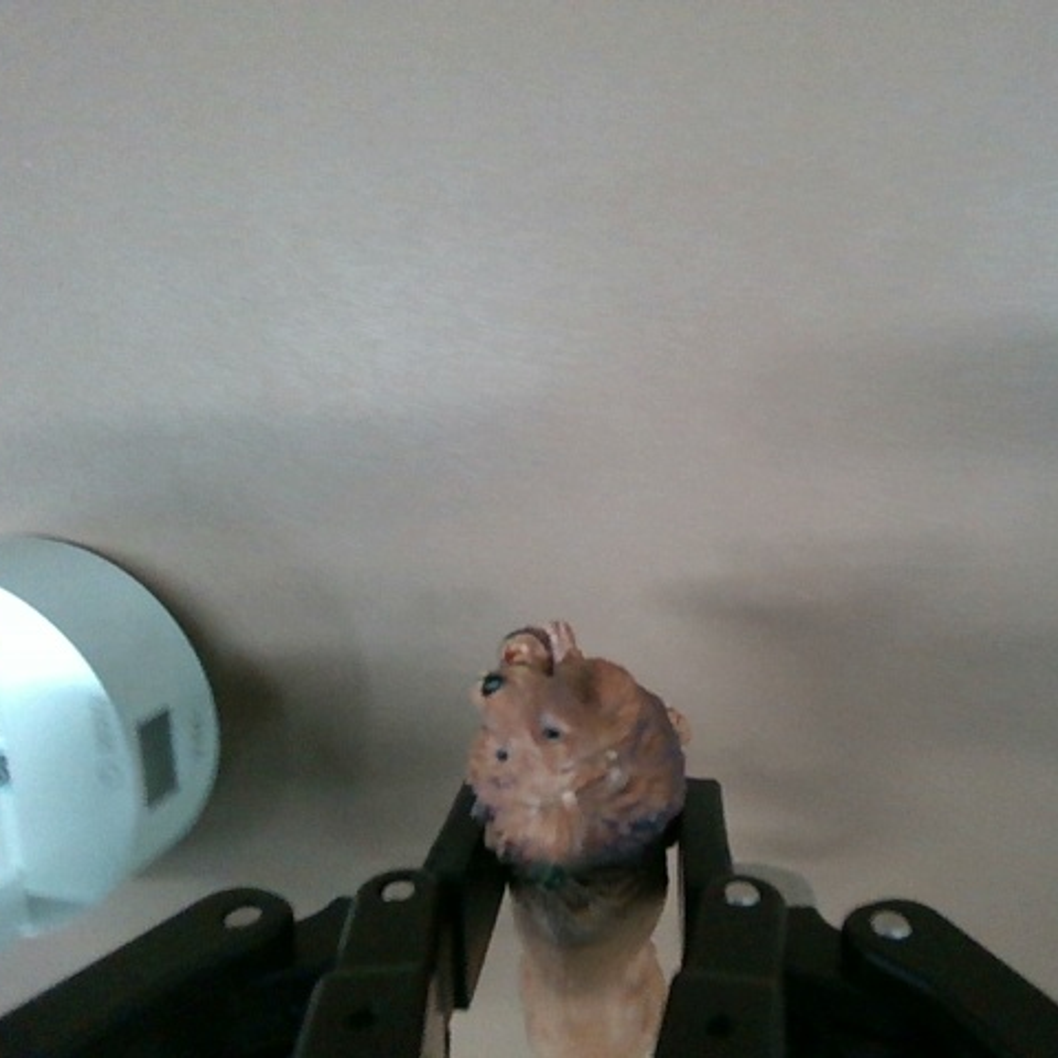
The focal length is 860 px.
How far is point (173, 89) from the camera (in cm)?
23.3
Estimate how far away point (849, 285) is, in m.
0.22
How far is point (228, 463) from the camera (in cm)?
25.4
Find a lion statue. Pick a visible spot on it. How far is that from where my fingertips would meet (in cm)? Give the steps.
Where the fingertips would meet: pixel (590, 861), depth ~ 16.4 cm
Lion statue: pixel (576, 761), depth ~ 12.0 cm
Forward = object depth - fingertip depth = 12.0 - 16.4 = -4.4 cm
Right of the fingertips ~ 0.1 cm
Down from the fingertips ~ -3.1 cm
Distance = sqrt(forward**2 + right**2 + down**2) = sqrt((-4.4)**2 + 0.1**2 + (-3.1)**2) = 5.4 cm
